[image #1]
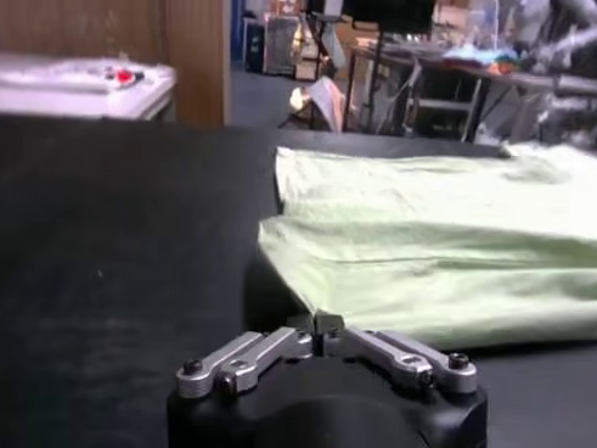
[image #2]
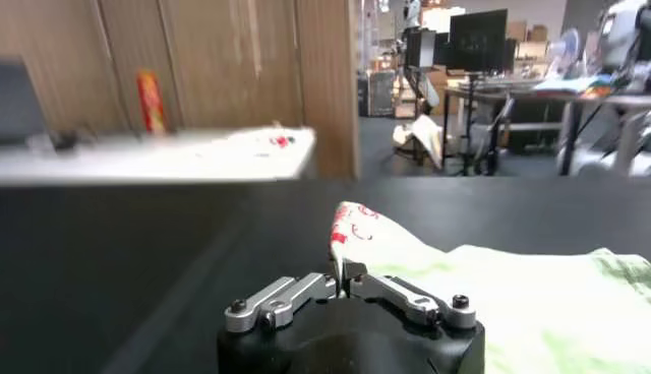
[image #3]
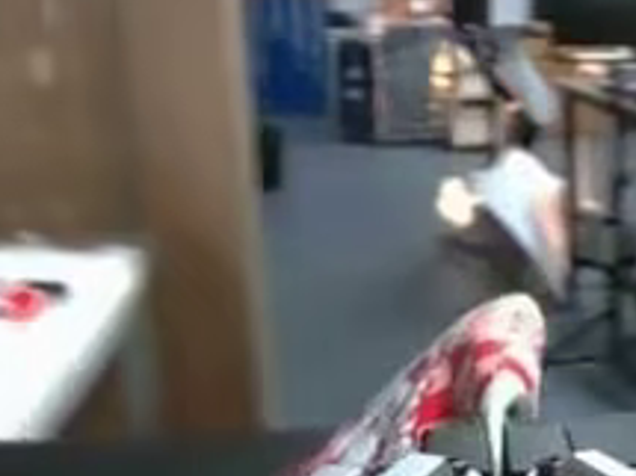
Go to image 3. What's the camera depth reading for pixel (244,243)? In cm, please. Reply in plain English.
Looking through the camera, pixel (244,243) is about 108.8 cm away.

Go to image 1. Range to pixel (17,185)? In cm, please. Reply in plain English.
Pixel (17,185) lies at roughly 35.9 cm from the camera.

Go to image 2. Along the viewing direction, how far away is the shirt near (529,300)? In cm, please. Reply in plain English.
The depth of the shirt near (529,300) is 27.6 cm.

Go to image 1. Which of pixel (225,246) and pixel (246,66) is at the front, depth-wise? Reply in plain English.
Comparing pixel (225,246) and pixel (246,66), the smaller distance from the camera belongs to pixel (225,246).

